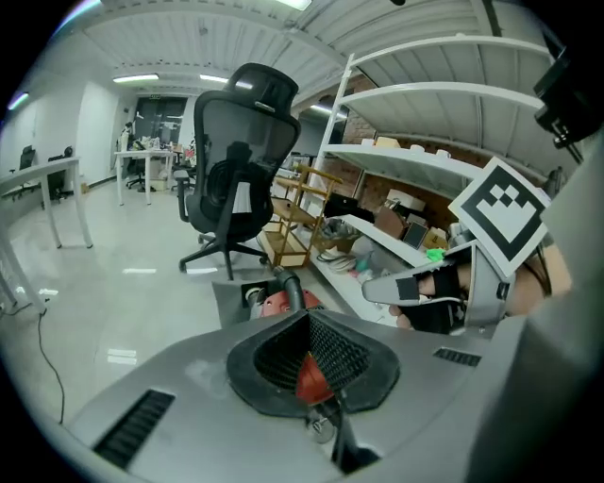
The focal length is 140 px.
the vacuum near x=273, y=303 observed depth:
0.343 m.
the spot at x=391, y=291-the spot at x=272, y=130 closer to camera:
The spot at x=391, y=291.
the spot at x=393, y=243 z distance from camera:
0.610 m.
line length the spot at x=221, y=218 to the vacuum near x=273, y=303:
0.515 m.
